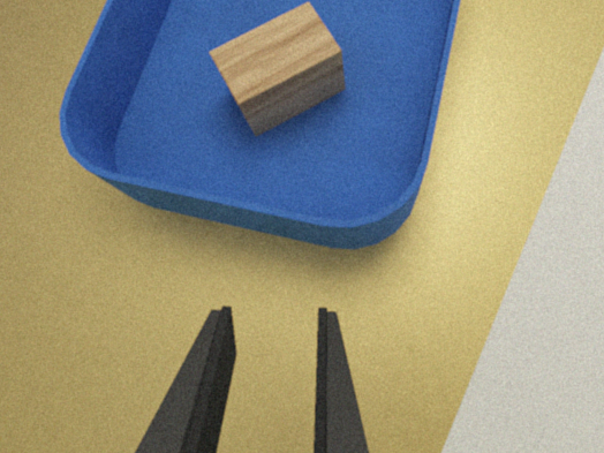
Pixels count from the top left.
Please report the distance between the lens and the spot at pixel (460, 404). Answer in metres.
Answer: 0.203 metres
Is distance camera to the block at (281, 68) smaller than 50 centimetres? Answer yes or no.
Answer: Yes
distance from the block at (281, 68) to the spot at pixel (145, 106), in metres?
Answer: 0.089 metres
